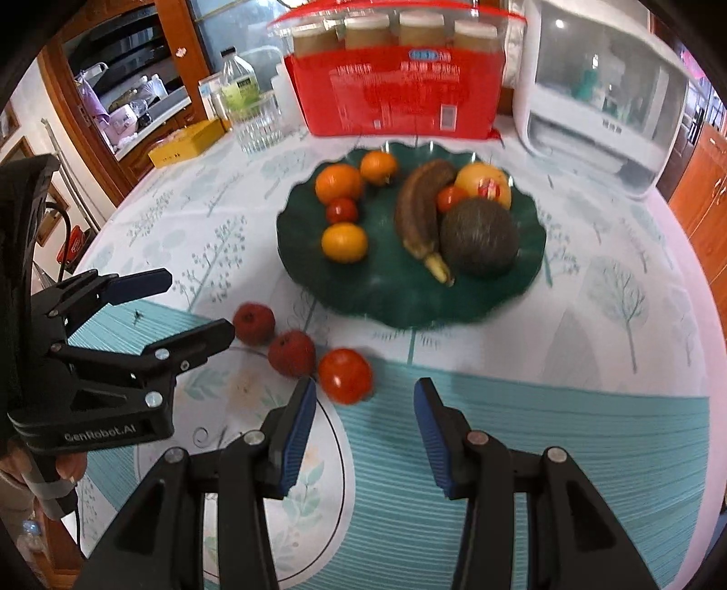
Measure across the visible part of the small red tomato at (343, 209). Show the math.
Actual size: about 2.9 cm
Edges: (325, 211), (357, 209)
Apparent size = sqrt((357 - 325)^2 + (211 - 209)^2) = 32 px
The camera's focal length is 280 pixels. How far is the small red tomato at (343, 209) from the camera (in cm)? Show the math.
Depth = focal length * actual size / apparent size = 280 * 2.9 / 32 = 25.4 cm
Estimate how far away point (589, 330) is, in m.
0.176
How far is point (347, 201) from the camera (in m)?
0.234
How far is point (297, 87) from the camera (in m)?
0.286
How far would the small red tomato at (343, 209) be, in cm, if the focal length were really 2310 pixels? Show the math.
Depth = focal length * actual size / apparent size = 2310 * 2.9 / 32 = 209.3 cm
